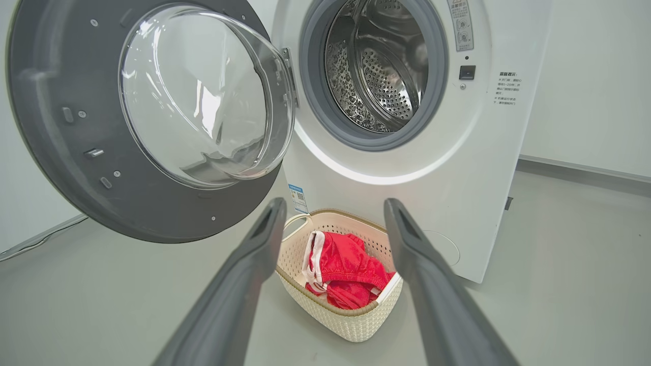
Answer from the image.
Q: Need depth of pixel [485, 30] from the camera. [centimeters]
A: Approximately 33.0 centimeters.
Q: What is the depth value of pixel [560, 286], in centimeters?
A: Approximately 51.1 centimeters.
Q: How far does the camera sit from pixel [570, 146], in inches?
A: Approximately 30.3 inches.
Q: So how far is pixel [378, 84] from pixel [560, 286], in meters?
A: Approximately 0.651 meters.
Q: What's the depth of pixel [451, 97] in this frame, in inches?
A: Approximately 15.8 inches.
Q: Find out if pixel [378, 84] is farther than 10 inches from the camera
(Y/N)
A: Y.
